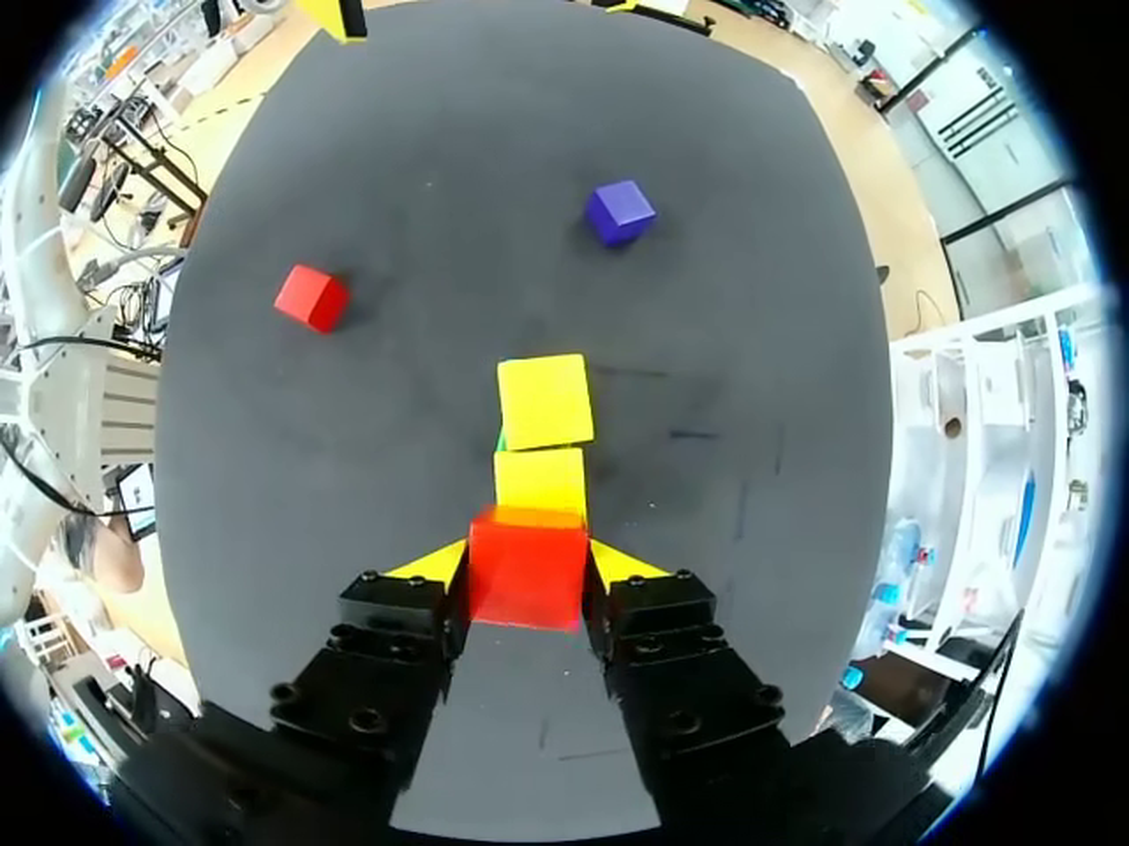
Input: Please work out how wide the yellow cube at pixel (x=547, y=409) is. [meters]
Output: 0.030 meters
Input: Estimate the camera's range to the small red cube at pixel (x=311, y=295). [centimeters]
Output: 17.6 centimeters
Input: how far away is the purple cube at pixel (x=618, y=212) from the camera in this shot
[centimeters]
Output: 19.7 centimeters
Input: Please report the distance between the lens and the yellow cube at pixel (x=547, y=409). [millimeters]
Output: 124 millimeters
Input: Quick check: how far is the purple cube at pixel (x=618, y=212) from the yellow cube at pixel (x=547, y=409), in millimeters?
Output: 145 millimeters
